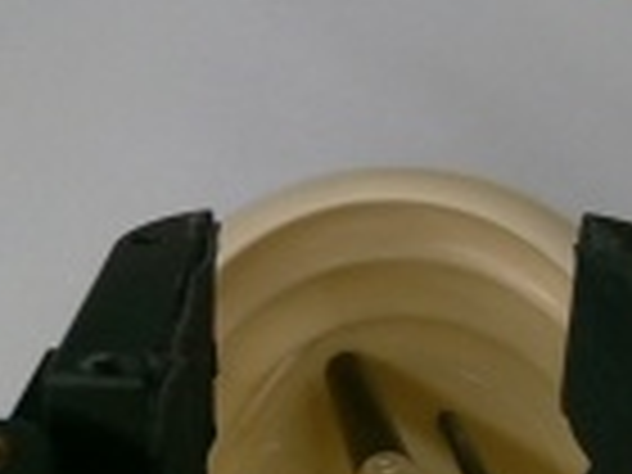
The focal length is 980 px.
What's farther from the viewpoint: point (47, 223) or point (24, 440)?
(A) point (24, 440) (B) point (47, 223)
B
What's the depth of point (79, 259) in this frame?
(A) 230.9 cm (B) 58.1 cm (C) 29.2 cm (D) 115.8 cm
C
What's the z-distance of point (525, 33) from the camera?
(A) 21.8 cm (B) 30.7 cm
B
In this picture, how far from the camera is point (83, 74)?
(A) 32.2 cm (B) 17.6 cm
A
